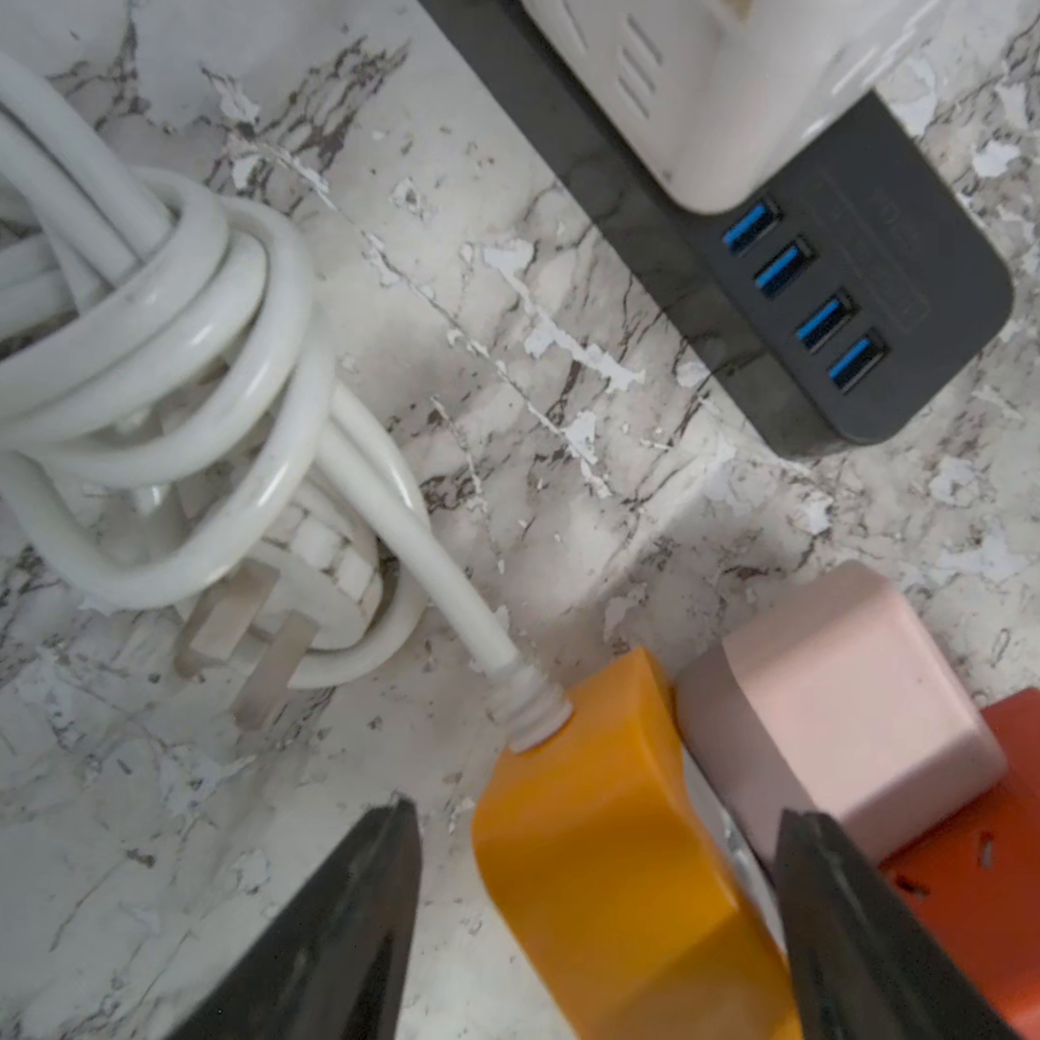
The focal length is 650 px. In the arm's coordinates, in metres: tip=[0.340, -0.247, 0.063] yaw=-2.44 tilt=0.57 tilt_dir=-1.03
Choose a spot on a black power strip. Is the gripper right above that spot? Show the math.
Black power strip: at (838, 294)
Spot straight below the gripper: (594, 839)
Error right in the picture ≈ 0.052 m
Error up in the picture ≈ 0.087 m
Picture right, in the arm's axes = (cos(yaw), sin(yaw)) = (cos(-2.44), sin(-2.44)) = (-0.764, -0.645)
Picture up, in the arm's axes = (-sin(yaw), cos(yaw)) = (0.645, -0.764)
Move = error right × picture right + error up × picture up = 0.052 × (-0.764, -0.645) + 0.087 × (0.645, -0.764) = (0.016, -0.100) m
Goal = tip + move = (0.340, -0.247) + (0.016, -0.100) = (0.356, -0.347) m
Length of the move = √(0.016² + (-0.100)²) = 0.101 m
Lined up (within 0.02 m)? 0.101 ≥ 0.02, so no
